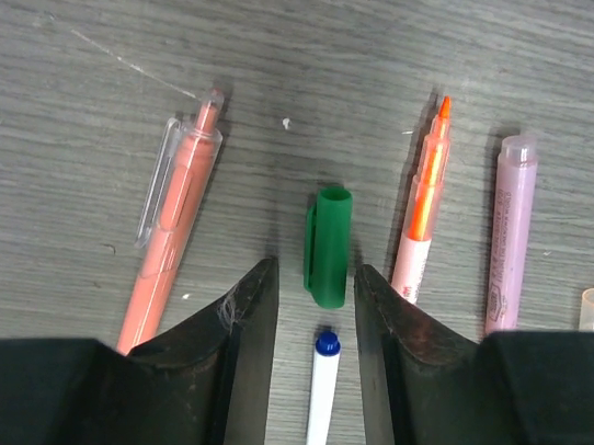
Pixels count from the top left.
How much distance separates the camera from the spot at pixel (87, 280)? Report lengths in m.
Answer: 0.150m
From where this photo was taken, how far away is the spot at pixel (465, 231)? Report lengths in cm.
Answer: 14.6cm
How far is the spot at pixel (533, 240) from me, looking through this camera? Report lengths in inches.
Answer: 5.9in
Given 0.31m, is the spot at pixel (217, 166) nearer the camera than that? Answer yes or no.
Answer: yes
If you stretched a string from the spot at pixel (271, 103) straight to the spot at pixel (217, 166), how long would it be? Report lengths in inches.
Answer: 1.0in
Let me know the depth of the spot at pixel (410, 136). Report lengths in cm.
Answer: 12.8cm
